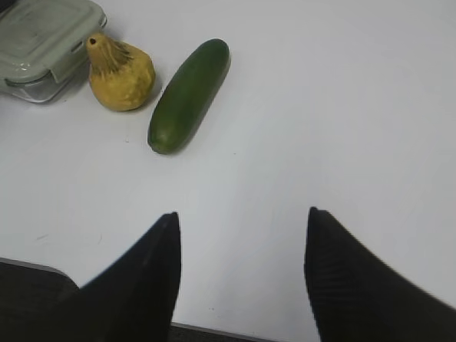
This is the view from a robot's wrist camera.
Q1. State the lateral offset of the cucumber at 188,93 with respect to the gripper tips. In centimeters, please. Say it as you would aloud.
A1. Left by five centimetres

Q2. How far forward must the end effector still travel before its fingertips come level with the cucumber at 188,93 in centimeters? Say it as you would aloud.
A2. Thirty centimetres

